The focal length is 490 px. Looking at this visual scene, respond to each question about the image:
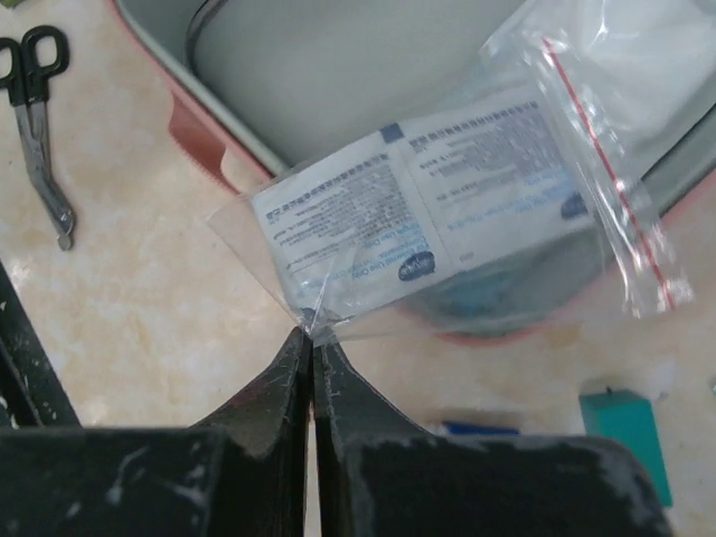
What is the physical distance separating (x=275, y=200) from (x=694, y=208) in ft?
0.741

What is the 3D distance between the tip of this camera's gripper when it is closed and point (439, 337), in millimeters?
132

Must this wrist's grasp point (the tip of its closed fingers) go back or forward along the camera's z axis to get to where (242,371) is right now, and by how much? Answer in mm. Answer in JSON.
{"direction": "forward", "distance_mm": 132}

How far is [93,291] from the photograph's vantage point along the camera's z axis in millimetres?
292

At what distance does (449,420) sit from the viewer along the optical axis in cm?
26.6

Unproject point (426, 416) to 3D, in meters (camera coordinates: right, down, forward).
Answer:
(0.037, 0.081, 0.268)

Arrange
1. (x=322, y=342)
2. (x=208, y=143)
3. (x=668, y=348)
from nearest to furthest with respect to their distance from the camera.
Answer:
(x=322, y=342)
(x=208, y=143)
(x=668, y=348)

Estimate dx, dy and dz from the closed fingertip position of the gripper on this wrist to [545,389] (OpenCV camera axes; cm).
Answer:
(11.2, 4.3, 11.3)

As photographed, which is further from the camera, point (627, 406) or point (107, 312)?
point (107, 312)

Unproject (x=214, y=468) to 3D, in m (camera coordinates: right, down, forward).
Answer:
(-0.010, 0.014, 0.034)

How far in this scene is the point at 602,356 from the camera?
25.8cm

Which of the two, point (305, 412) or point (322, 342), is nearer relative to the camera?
point (305, 412)

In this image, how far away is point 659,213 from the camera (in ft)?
0.574

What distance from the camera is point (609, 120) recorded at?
22.2 centimetres

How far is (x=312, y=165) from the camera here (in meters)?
0.138

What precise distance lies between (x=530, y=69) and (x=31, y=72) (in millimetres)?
299

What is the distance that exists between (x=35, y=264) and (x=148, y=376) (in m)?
0.106

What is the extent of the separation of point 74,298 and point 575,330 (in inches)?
11.62

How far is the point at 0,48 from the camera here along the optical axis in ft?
0.986

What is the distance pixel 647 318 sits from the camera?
0.255 metres

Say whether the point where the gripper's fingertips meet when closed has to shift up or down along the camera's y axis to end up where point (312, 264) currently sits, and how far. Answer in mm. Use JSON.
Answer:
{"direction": "up", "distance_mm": 23}

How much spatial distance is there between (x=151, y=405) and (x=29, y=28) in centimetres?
25.7

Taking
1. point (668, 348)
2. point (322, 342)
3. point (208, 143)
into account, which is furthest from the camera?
point (668, 348)

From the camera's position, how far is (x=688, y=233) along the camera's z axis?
0.254 metres

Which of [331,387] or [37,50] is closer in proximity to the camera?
[331,387]

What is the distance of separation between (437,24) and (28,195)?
0.272 m

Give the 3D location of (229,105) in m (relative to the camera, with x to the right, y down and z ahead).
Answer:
(-0.074, -0.094, 0.275)
